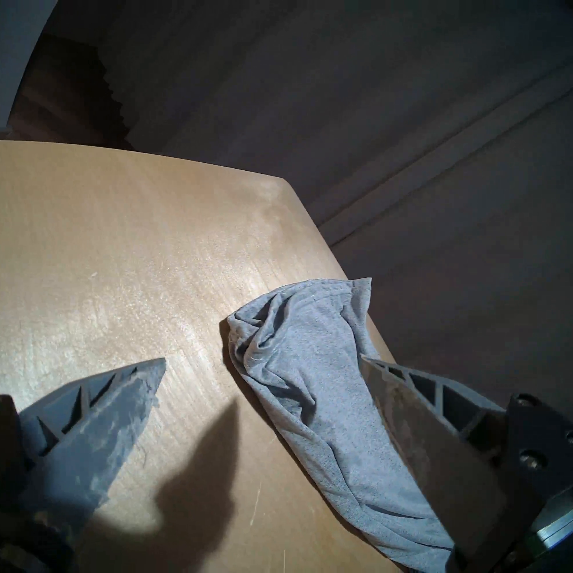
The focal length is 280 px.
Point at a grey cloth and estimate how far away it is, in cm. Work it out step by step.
Location: (298, 341)
Edge pixels: (290, 285), (369, 541)
Size in pixels = √((369 - 290)² + (541 - 285)²) = 268 px
Real size ≈ 22.5 cm
Distance from the camera = focal length × real size / size in pixels = 280 × 22.5 / 268 = 23.5 cm
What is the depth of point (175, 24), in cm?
103.5
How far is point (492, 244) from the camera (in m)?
0.733
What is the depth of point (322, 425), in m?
0.182
